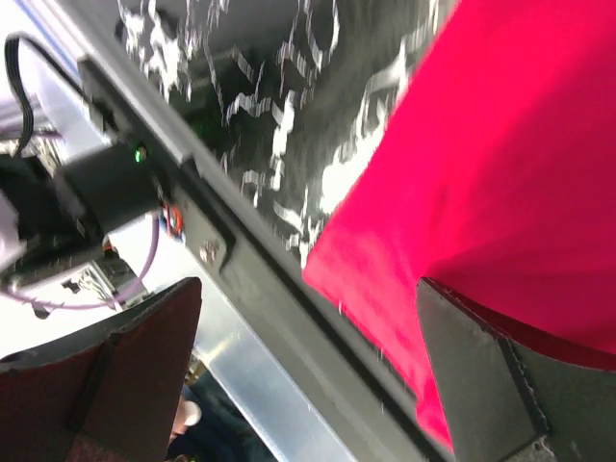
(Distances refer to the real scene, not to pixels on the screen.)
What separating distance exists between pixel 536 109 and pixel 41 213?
0.261 meters

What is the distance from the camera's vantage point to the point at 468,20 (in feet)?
0.303

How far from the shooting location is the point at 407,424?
9.82 inches

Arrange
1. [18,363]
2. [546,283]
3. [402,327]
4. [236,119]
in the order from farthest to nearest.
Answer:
[236,119] → [402,327] → [546,283] → [18,363]

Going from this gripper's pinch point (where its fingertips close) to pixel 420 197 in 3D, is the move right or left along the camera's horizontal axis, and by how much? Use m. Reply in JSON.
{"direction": "right", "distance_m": 0.039}

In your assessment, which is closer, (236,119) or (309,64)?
(309,64)

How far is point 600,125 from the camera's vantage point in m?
0.085

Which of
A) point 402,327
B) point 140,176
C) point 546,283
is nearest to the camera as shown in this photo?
point 546,283

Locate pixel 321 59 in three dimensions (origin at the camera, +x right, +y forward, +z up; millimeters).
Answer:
(4, 136, 64)

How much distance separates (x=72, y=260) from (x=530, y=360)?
269mm

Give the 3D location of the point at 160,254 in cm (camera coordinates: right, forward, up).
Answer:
(-20.1, 49.9, -2.6)

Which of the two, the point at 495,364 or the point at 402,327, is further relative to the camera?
the point at 402,327

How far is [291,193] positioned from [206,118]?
0.073 meters

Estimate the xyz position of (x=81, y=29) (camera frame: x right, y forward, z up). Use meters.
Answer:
(-0.179, 0.289, 0.159)

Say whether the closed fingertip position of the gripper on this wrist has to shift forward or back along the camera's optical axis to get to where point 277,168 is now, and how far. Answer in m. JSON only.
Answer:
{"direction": "forward", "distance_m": 0.047}

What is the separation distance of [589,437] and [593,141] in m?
0.065

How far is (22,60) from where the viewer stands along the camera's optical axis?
476 millimetres

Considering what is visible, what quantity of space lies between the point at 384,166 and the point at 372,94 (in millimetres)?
25

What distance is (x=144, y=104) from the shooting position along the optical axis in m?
0.277

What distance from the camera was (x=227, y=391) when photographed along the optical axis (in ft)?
2.305

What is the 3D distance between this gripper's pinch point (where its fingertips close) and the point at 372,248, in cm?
3.3

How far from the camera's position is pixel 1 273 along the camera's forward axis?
0.698ft

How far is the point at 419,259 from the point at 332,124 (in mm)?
63

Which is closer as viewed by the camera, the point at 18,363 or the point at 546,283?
the point at 18,363

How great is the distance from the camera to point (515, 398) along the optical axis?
0.078 metres

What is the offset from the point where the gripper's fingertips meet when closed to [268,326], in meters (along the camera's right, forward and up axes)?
(-0.037, 0.180, -0.061)

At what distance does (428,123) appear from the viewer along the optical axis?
114mm
